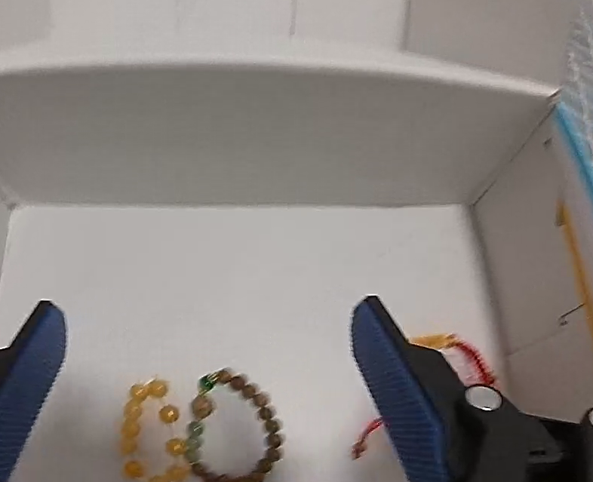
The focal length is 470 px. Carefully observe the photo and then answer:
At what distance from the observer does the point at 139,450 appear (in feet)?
0.704

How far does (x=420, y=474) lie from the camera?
2.97 inches

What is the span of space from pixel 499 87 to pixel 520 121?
3.6 cm

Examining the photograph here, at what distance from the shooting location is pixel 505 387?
0.273m

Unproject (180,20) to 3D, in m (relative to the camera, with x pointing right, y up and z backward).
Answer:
(-0.097, 0.193, -0.365)

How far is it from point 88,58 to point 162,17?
0.728 ft

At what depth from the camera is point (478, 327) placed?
0.941ft

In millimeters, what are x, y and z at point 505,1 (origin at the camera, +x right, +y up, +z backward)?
(152, 156, -266)

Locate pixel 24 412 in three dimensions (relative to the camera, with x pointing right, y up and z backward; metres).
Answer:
(-0.053, -0.037, -0.078)

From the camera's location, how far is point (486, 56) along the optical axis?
297mm

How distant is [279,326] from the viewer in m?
0.262

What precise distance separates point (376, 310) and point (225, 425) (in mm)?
157

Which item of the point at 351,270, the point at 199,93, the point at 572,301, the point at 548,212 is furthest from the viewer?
the point at 351,270

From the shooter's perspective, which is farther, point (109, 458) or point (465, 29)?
point (465, 29)

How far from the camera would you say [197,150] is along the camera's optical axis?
0.236 metres

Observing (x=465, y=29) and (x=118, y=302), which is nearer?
(x=118, y=302)

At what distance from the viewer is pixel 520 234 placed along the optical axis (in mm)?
275

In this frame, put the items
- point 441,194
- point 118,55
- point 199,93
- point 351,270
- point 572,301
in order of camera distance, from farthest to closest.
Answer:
1. point 441,194
2. point 351,270
3. point 572,301
4. point 199,93
5. point 118,55

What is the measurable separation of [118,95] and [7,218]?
0.411 feet

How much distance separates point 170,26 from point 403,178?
0.796 feet

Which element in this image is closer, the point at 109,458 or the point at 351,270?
the point at 109,458

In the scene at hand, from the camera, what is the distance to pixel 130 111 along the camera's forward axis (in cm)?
20.1

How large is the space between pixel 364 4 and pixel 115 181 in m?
0.293
